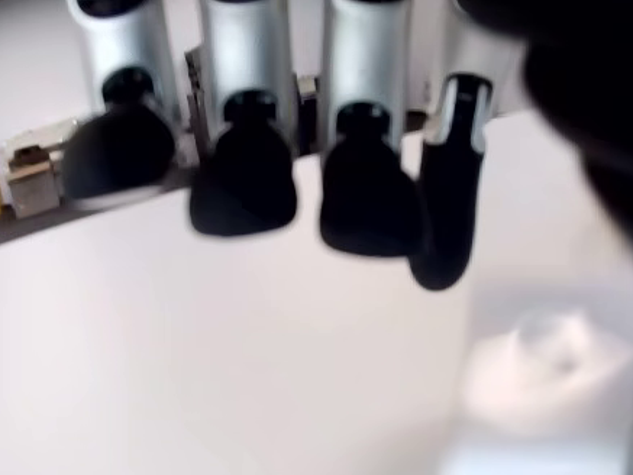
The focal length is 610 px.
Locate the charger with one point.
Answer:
[549,377]

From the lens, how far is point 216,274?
1.030ft

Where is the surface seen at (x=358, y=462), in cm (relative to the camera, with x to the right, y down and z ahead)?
(1.0, 5.7, 14.4)

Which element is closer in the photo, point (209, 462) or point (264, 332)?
point (209, 462)

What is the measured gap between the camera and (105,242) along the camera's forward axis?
17.12 inches

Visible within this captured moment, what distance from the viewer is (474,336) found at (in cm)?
19.5

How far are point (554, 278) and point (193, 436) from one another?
0.149 metres

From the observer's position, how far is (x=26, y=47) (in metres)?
5.261

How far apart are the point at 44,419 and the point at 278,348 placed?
92 millimetres

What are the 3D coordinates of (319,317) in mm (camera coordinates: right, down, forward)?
(1, 31, 236)

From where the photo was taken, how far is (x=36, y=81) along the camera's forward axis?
17.746ft

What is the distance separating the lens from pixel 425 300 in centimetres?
23.2

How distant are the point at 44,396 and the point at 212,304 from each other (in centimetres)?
9.1

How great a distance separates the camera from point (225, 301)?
0.892 ft

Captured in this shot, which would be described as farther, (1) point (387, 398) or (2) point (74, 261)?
(2) point (74, 261)

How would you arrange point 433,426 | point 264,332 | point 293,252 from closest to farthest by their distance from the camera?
point 433,426 → point 264,332 → point 293,252

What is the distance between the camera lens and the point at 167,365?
21.9cm

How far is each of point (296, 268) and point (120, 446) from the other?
146 millimetres
